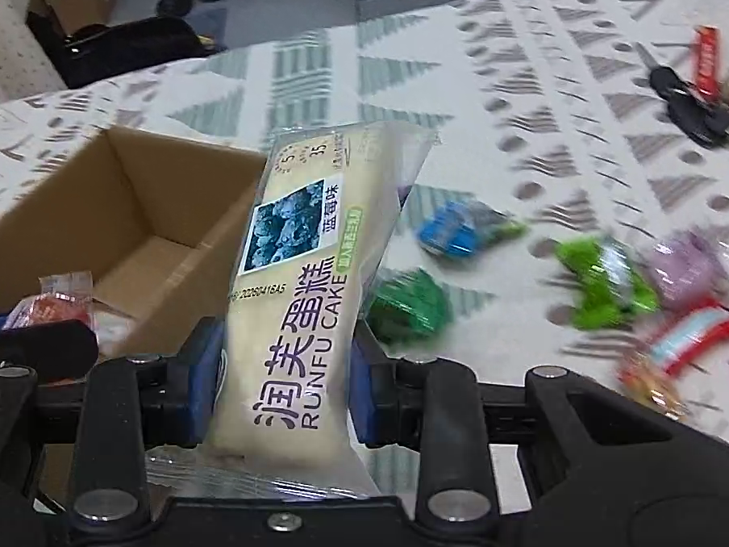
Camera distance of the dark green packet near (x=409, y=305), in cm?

29.4 cm.

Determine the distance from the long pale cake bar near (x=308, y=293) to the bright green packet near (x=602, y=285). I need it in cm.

21.2 cm.

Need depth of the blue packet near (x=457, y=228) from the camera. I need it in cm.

32.6 cm.

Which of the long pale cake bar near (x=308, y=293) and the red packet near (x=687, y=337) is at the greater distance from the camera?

The red packet.

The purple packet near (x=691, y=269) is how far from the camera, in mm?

262 mm.

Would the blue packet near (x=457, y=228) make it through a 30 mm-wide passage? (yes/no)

No.

